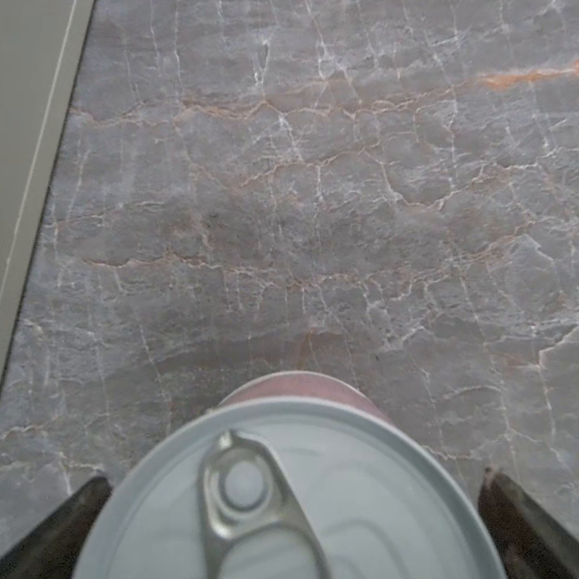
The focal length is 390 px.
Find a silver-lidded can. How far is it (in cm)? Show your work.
Position in the image: (287, 524)
Edges: (106, 505), (471, 505)
Apparent span = 471 - 106 = 365 px
Physical span ~ 6.4 cm
Distance = focal length * physical span / apparent span = 390 * 6.4 / 365 = 6.8 cm
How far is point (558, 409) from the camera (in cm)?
12.8
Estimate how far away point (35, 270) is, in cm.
13.9
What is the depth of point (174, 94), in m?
0.148
